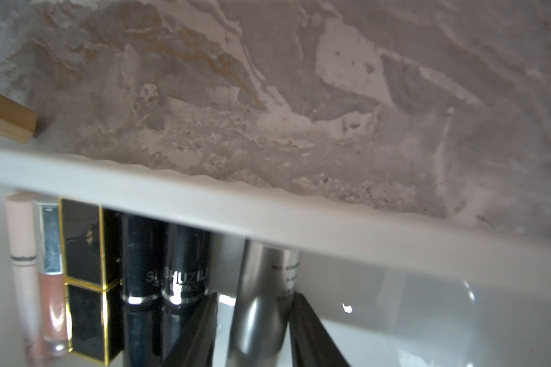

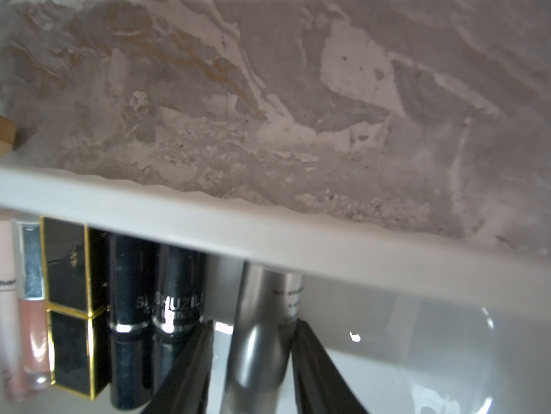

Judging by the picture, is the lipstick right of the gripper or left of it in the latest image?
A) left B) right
A) left
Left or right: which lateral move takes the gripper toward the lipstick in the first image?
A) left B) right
A) left
